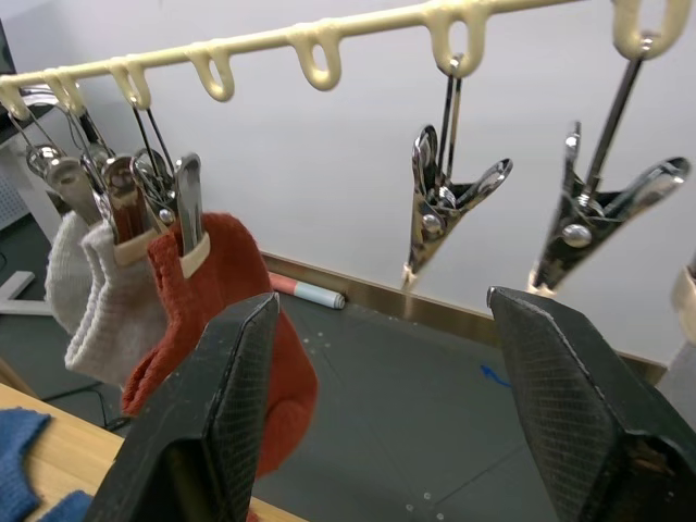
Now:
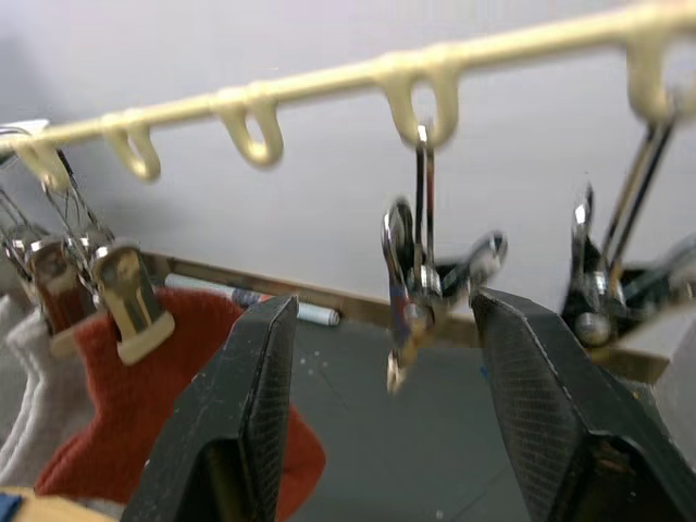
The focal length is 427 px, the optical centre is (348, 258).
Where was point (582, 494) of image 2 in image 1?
on the gripper
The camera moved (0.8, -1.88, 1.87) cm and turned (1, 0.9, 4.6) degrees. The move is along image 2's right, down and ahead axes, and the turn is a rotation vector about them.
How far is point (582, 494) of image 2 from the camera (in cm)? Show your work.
Match in image 1: it moves with the camera, so can't triangulate
Depth by eye: about 6.3 cm
